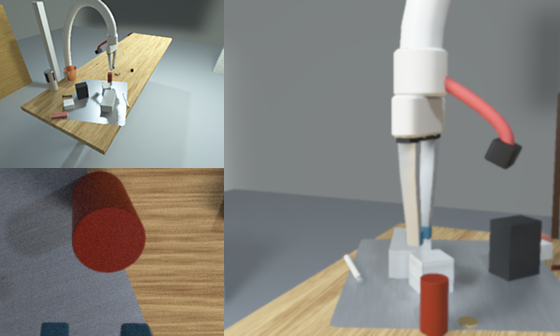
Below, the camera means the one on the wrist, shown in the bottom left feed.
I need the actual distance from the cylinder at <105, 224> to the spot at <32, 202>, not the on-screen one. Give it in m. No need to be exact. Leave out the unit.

0.07

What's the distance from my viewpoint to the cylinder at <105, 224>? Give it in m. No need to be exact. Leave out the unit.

0.14

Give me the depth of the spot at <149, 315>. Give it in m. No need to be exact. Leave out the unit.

0.25

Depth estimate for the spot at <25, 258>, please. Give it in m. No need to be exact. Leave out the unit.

0.21

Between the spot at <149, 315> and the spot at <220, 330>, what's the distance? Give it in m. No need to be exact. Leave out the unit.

0.06

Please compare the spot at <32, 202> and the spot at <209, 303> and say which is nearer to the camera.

spot at <32, 202>

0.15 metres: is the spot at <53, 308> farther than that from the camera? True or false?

true

